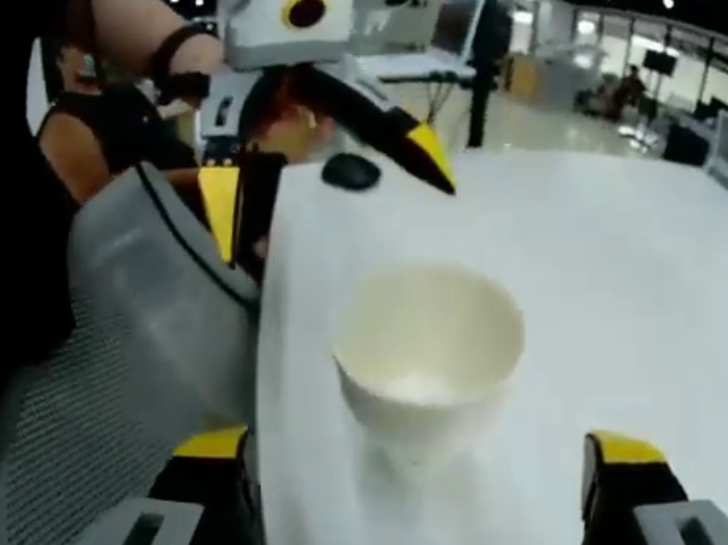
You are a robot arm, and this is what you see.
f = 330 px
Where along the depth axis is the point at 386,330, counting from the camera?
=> around 0.142 m
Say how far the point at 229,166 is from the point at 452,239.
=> around 0.254 m
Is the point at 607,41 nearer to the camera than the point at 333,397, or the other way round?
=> the point at 333,397
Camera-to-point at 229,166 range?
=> around 0.162 m
